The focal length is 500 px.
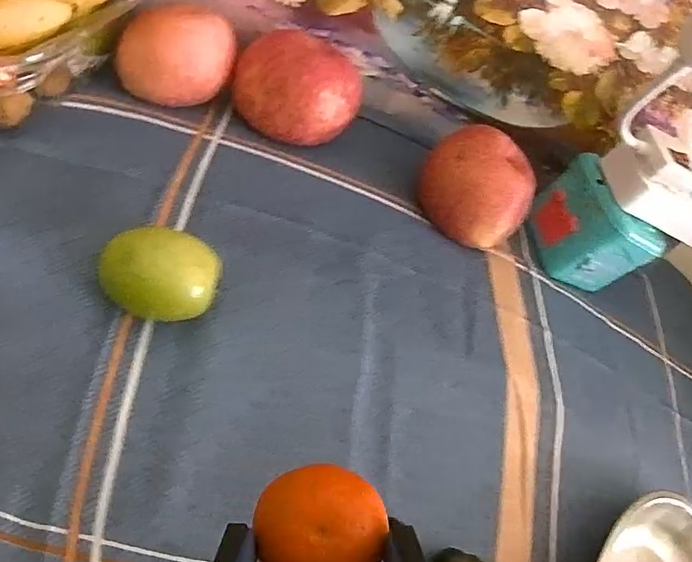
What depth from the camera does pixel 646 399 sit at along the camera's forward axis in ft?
1.146

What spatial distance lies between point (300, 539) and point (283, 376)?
11.7 cm

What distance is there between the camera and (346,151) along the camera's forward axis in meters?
0.323

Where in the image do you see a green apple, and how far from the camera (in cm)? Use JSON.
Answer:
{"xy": [159, 272], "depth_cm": 18.5}

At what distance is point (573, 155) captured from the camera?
1.224 ft

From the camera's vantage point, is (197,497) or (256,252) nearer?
(197,497)

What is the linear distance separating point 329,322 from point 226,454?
8.3 centimetres

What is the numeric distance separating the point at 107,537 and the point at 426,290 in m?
0.205

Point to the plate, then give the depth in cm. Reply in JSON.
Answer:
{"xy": [662, 549], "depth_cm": 27.3}

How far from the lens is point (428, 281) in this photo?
11.20 inches

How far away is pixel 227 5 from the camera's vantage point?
29.4cm

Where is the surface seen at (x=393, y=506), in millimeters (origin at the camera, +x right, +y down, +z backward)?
(22, 99, -204)

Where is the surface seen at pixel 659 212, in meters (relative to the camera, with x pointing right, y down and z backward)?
(0.219, -0.062, -0.303)

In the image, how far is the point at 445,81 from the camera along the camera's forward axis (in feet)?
1.107

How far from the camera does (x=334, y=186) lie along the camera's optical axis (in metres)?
0.296

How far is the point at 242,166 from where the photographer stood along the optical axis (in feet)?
0.889

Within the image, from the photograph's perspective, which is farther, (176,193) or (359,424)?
(176,193)

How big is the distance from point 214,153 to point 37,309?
131 mm

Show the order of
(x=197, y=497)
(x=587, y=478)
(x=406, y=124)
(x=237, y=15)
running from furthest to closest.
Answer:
1. (x=406, y=124)
2. (x=237, y=15)
3. (x=587, y=478)
4. (x=197, y=497)
